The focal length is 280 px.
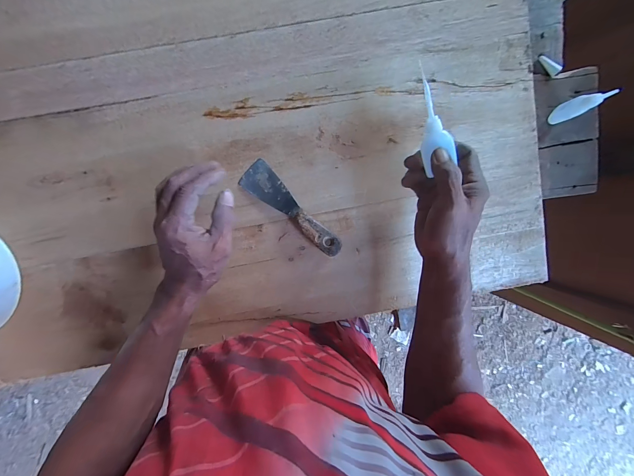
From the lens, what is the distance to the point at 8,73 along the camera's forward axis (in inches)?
14.51

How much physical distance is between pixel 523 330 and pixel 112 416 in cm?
170.7

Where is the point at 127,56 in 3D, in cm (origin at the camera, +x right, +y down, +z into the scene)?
(-24.5, -23.4, 36.9)

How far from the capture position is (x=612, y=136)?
0.839m

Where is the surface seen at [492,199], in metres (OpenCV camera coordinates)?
(0.256, -0.057, 0.416)

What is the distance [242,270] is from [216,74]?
26.5 centimetres

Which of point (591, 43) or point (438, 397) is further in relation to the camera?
point (591, 43)

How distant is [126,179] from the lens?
0.387m

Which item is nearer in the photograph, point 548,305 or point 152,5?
point 152,5

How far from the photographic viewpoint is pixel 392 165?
0.401 metres

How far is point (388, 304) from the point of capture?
422mm

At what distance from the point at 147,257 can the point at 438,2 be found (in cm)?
52.2

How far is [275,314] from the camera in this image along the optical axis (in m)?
0.420

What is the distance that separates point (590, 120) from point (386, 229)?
0.367m

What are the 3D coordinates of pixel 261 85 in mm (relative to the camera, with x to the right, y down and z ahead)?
(-74, -204, 381)

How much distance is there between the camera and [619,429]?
157.7cm

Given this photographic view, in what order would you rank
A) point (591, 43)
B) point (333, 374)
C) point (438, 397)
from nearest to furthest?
point (333, 374) → point (438, 397) → point (591, 43)

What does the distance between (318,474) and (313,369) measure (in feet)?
0.380

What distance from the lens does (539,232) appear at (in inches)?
16.71

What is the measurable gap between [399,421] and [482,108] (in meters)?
0.408

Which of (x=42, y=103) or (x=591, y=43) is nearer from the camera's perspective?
(x=42, y=103)

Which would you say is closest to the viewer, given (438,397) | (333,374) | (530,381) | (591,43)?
(333,374)

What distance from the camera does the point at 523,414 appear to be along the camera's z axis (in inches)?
58.78
